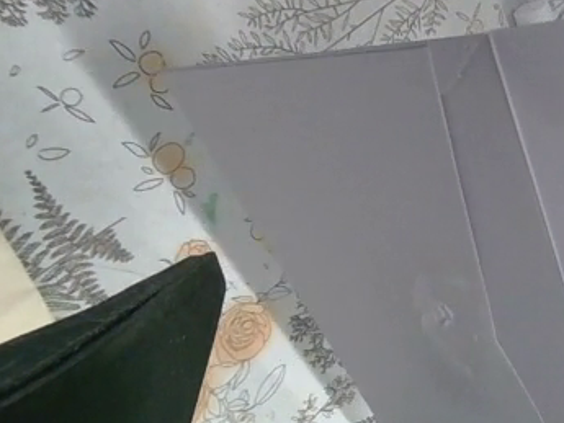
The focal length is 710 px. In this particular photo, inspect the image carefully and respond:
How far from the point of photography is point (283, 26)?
0.989 ft

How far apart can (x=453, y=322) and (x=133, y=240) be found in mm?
131

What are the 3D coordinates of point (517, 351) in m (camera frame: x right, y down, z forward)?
(0.074, 0.044, 0.213)

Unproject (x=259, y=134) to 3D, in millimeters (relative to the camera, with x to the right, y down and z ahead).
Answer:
(-6, -24, 220)

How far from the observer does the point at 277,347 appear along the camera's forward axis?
32.5 centimetres

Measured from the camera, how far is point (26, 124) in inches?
10.36

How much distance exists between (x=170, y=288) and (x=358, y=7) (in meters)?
0.223

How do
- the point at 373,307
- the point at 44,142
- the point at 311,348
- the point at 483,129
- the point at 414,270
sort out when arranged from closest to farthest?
1. the point at 483,129
2. the point at 414,270
3. the point at 373,307
4. the point at 44,142
5. the point at 311,348

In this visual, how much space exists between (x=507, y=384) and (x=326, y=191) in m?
0.089

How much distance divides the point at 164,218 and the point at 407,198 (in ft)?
0.407

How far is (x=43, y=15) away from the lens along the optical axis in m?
0.260

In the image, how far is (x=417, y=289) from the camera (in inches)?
8.75

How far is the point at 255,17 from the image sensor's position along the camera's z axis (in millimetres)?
295

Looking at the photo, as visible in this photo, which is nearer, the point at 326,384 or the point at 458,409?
the point at 458,409

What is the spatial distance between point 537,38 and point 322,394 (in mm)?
235

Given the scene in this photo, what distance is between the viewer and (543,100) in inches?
6.09

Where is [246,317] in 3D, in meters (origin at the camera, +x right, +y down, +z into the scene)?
(-0.014, 0.046, 0.316)

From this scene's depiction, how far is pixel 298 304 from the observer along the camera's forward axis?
32.8 centimetres

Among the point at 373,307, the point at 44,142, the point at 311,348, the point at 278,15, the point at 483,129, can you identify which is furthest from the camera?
the point at 311,348

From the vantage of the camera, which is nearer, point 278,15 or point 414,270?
point 414,270

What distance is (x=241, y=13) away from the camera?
0.292m

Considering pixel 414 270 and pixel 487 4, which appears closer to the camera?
pixel 414 270

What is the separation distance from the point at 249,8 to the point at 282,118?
0.102m
